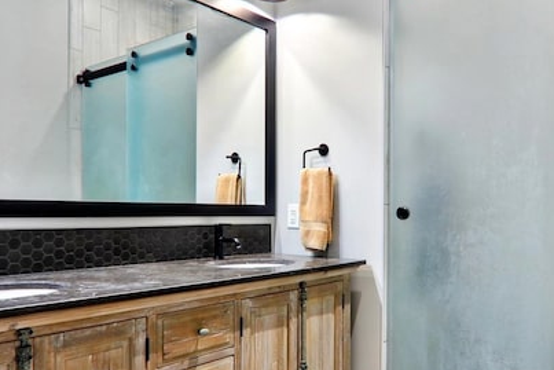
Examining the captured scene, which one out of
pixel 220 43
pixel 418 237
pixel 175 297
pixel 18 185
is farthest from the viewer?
pixel 220 43

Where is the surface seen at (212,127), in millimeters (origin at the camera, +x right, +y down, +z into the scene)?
(-298, -267, 2340)

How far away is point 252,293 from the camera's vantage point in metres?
1.64

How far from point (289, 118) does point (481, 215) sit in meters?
1.08

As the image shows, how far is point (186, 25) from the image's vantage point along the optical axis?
2.25 metres

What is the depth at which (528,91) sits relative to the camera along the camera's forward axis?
1763 mm

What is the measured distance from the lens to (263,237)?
247 cm

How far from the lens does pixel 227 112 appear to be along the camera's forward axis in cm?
241

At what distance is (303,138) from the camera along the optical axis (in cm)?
243

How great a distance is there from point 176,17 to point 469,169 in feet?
4.62

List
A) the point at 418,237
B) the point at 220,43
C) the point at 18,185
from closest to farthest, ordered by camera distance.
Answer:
the point at 18,185 → the point at 418,237 → the point at 220,43

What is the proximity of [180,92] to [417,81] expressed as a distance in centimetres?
103

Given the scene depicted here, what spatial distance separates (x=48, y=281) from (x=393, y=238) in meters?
1.35

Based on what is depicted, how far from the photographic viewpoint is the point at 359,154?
2204 mm

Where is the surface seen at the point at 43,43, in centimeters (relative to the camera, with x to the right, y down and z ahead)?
(-80, -49, 180)

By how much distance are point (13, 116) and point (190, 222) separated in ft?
2.57

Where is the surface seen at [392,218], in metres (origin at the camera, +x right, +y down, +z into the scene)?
(0.51, 0.15, 2.12)

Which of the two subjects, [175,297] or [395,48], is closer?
[175,297]

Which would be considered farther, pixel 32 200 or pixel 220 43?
pixel 220 43

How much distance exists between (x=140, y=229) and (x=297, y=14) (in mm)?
1323

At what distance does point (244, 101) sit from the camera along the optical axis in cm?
248

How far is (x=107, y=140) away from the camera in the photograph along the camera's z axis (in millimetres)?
1923
